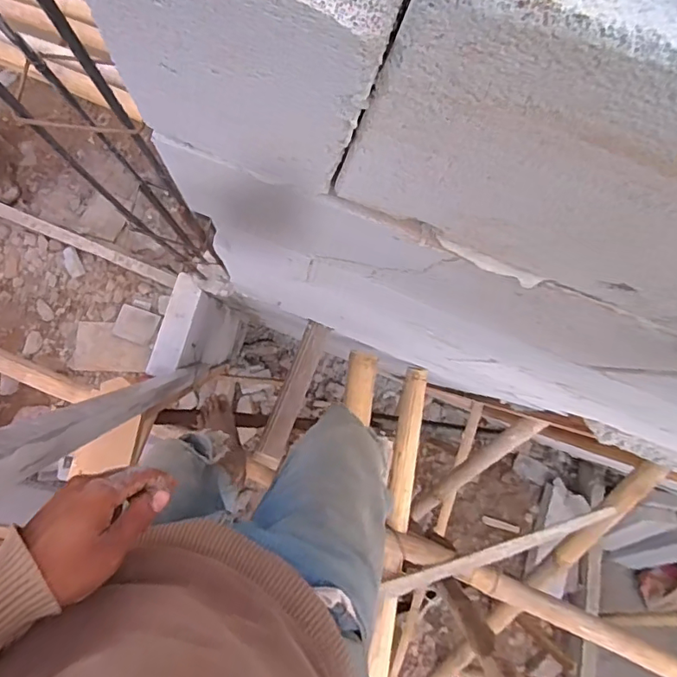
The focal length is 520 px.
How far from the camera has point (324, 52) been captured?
0.17m

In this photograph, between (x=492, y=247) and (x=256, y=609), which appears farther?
(x=256, y=609)

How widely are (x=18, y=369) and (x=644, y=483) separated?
5.037 ft

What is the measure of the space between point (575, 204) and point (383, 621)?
1266 millimetres

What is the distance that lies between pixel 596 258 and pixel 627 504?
4.515 ft

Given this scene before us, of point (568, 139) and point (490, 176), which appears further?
point (490, 176)

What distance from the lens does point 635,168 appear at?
18.4cm

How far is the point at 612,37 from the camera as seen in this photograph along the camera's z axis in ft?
0.43

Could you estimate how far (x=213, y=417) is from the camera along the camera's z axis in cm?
131.1

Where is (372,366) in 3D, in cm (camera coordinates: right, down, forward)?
(6.9, 5.3, 131.1)

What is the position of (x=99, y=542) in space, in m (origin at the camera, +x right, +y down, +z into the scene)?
(-0.181, 0.148, 0.399)

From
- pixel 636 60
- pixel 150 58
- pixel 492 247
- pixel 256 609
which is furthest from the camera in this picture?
pixel 256 609

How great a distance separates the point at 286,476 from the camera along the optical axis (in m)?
0.76

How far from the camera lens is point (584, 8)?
126 mm

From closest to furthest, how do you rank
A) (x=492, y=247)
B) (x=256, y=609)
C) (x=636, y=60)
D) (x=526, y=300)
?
(x=636, y=60) → (x=492, y=247) → (x=526, y=300) → (x=256, y=609)

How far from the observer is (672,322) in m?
0.33

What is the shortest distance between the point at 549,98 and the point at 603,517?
1472mm

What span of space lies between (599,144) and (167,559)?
0.47 metres

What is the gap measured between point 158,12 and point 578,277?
26.2 cm

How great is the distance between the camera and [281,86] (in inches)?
7.86

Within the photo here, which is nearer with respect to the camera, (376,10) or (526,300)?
(376,10)

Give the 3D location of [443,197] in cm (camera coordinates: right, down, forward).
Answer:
(5.1, -7.2, 26.0)

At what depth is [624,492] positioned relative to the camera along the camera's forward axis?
1.48 m
